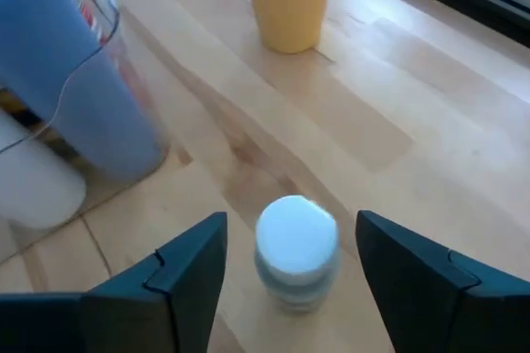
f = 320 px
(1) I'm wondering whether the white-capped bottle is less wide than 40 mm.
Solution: yes
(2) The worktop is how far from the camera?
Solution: ~238 mm
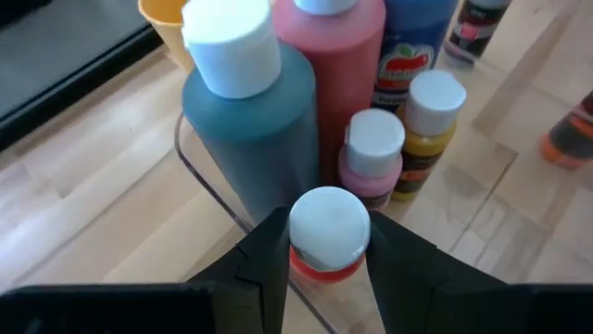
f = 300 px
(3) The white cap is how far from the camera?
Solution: ~94 mm
